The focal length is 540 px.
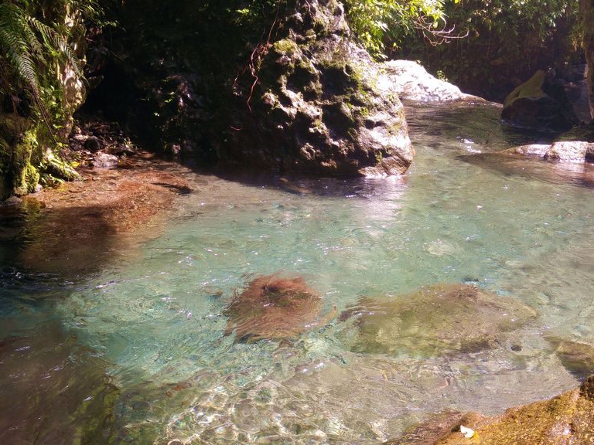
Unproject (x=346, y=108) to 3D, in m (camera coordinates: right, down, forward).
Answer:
(0.68, -1.56, 7.42)

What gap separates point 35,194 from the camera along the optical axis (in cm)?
568

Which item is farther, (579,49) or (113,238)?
(579,49)

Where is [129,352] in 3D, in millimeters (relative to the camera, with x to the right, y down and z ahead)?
(-1022, 795, 3265)

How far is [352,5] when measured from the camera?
27.4 feet

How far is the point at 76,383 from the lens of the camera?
290 cm

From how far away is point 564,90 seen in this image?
46.3 ft

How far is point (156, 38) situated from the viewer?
763 centimetres

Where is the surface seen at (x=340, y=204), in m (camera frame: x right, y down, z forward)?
(0.51, -0.21, 6.29)

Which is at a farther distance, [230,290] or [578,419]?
[230,290]

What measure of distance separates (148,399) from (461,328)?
210cm

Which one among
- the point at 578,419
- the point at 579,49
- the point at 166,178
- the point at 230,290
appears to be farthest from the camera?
the point at 579,49

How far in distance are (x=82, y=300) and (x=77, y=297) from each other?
7cm

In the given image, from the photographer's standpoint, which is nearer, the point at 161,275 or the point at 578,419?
the point at 578,419

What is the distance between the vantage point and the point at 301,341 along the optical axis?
11.4ft

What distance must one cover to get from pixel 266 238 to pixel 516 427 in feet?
11.0

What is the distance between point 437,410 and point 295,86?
540 centimetres

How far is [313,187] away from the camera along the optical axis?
6857 millimetres

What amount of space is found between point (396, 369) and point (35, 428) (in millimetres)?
1952

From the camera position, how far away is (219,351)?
3316 millimetres

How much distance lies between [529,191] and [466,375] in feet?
16.2

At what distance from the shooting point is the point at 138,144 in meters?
7.43

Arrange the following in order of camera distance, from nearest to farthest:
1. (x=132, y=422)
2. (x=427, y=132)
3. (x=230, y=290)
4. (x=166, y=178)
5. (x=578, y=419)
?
1. (x=578, y=419)
2. (x=132, y=422)
3. (x=230, y=290)
4. (x=166, y=178)
5. (x=427, y=132)
